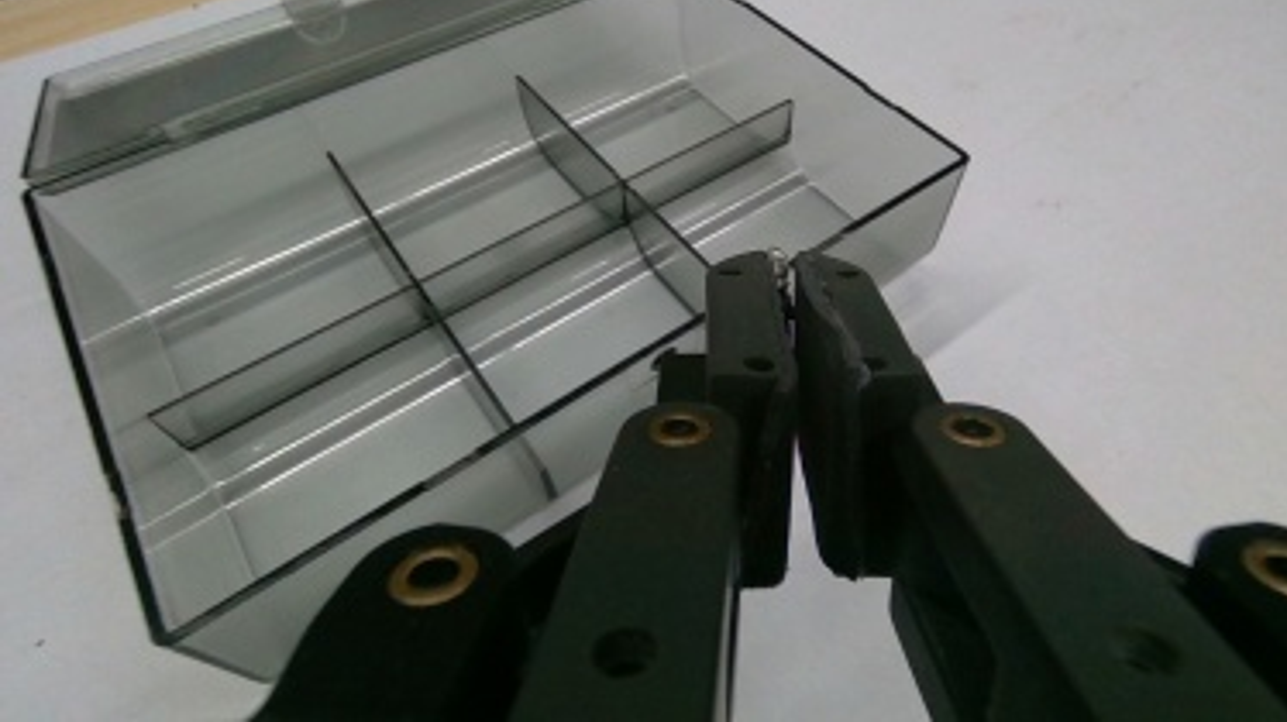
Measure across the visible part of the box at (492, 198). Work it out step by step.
Real size ≈ 18.1 cm
Opposite edges: (91, 416), (793, 36)
Size in pixels = sqrt((793 - 91)^2 + (416 - 36)^2) = 798 px
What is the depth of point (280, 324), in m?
0.197
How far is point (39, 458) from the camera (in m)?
0.175
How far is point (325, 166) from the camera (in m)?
0.215
